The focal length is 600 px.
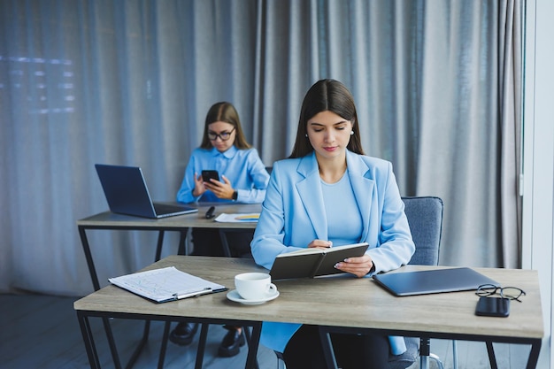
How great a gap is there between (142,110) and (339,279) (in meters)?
2.81

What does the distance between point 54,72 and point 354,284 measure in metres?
3.37

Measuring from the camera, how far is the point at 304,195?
6.49 ft

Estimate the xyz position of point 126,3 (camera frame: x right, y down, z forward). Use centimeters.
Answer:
(-104, -124, 411)

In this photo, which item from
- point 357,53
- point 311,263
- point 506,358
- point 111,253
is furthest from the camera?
point 111,253

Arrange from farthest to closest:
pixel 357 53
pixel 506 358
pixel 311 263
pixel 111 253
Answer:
pixel 111 253, pixel 357 53, pixel 506 358, pixel 311 263

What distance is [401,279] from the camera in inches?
64.2

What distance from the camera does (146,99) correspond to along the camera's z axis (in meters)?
4.15

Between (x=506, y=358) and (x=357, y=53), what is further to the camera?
(x=357, y=53)

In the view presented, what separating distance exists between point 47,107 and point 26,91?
20 cm

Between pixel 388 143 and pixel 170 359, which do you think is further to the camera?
pixel 388 143

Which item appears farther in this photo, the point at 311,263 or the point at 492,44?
the point at 492,44

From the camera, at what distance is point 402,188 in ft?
12.0

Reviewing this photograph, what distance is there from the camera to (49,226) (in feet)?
14.4

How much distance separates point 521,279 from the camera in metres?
1.63

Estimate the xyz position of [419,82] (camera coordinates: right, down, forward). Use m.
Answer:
(0.84, -0.60, 3.50)

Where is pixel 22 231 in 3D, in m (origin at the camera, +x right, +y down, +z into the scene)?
(-1.89, 0.35, 4.44)

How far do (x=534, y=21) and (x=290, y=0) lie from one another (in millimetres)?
1495

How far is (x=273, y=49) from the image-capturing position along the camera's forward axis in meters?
3.82

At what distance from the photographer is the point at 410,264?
2.18 meters

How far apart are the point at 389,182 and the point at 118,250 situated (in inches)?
109

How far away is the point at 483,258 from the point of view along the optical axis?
3.51 metres

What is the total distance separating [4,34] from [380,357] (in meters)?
3.81
